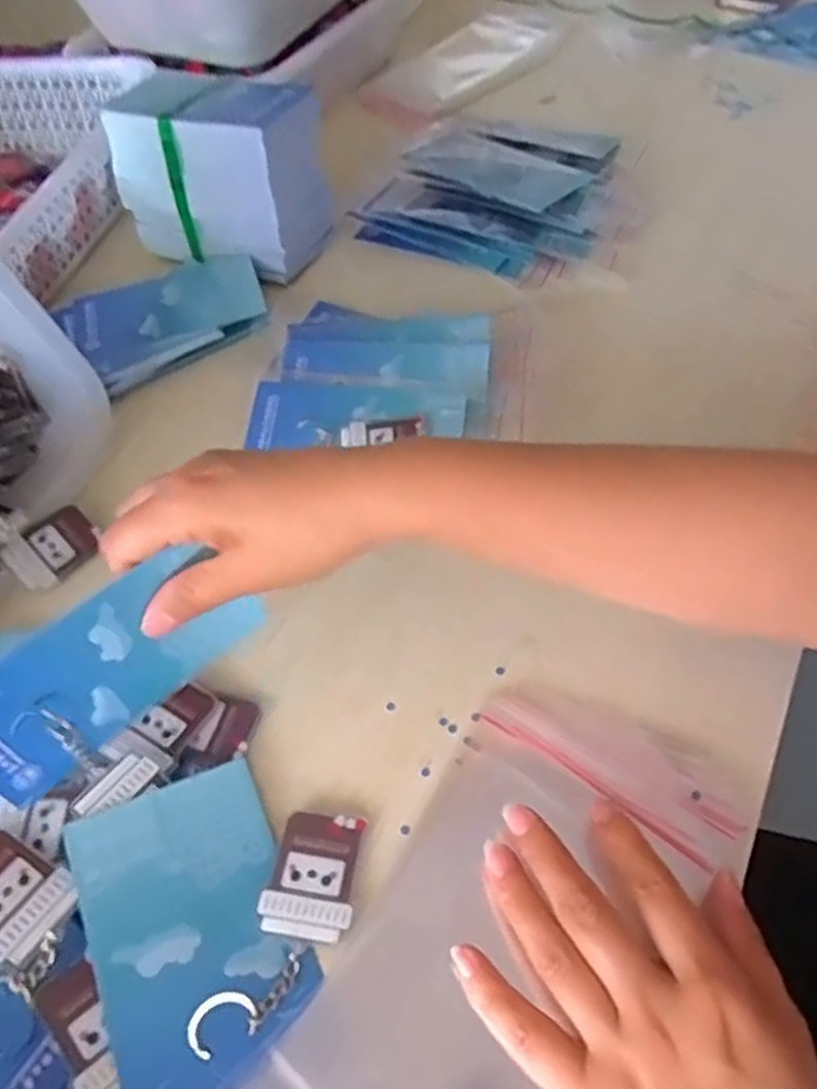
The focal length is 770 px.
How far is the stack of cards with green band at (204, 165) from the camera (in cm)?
57.2
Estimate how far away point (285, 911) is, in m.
0.302
